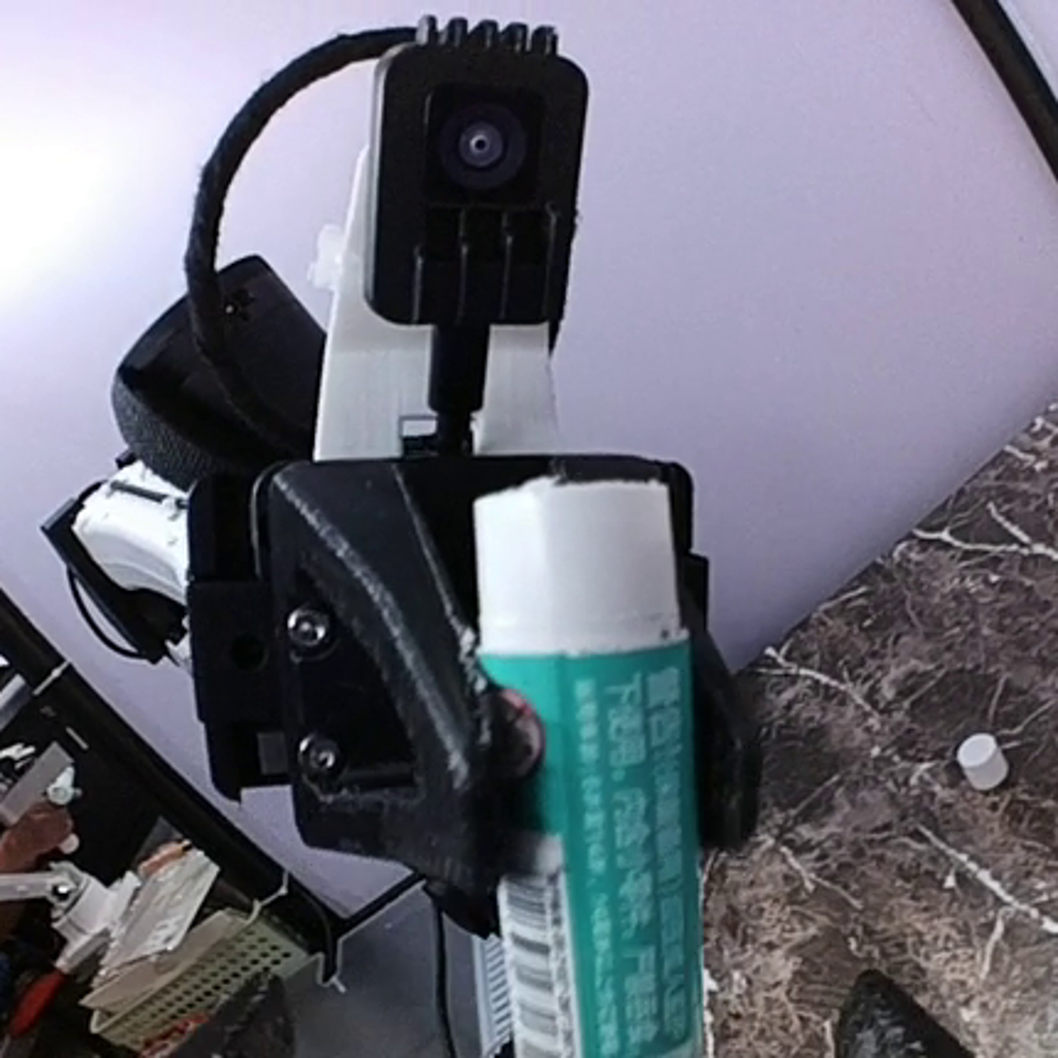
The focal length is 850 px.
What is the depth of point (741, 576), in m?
0.702
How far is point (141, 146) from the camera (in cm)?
52.8
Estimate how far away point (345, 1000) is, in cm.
64.9
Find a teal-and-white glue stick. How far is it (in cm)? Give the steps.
Position in the image: (576, 576)
Endpoints: (531, 835), (695, 823)
Apparent size = √((695 − 531)² + (835 − 823)²) = 164 px
True size ≈ 1.7 cm
Depth = focal length × true size / apparent size = 850 × 1.7 / 164 = 8.8 cm
